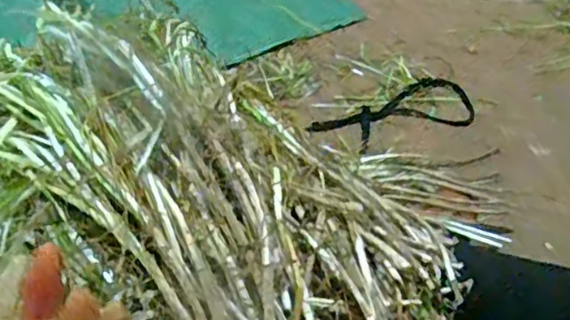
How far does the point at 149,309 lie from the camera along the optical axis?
46.9 cm

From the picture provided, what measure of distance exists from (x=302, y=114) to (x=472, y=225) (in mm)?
423

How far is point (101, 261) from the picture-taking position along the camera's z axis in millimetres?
494

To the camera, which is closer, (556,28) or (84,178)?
(84,178)

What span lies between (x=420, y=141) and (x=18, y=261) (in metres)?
0.927

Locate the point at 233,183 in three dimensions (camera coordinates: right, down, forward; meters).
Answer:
(-0.043, 0.019, 0.494)

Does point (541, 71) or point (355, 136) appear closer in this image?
point (355, 136)

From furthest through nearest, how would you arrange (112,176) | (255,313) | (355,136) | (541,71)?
(541,71) > (355,136) > (112,176) > (255,313)

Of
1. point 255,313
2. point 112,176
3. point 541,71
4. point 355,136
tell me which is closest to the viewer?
point 255,313

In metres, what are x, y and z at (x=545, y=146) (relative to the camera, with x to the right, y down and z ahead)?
(0.508, -0.026, 1.149)

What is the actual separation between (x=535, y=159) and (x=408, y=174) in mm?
285

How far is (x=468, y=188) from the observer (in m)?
0.990

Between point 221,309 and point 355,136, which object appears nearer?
point 221,309

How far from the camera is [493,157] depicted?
1122 millimetres

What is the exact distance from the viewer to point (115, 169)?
0.508 meters

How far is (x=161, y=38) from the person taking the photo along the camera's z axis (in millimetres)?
604

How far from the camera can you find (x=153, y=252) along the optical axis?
1.557ft

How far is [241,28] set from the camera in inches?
57.22

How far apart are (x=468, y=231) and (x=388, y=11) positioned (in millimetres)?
779

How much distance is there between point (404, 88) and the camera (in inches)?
49.37

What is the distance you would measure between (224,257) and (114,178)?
0.122 m

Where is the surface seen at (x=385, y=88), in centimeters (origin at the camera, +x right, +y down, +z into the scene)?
(21.4, -15.3, 125.3)

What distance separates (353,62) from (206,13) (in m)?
0.433
